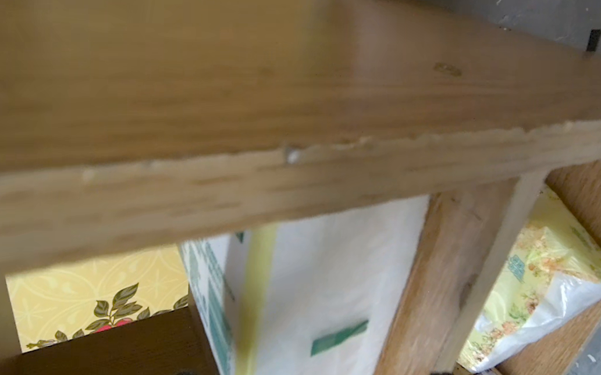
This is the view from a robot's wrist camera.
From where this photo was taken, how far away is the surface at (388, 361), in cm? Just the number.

14.5

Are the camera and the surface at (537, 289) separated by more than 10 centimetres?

yes

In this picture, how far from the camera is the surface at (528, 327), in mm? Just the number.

208

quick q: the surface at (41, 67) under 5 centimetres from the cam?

no

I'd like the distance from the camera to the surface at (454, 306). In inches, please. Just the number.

4.6

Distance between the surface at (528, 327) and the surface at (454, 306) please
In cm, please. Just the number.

12.4

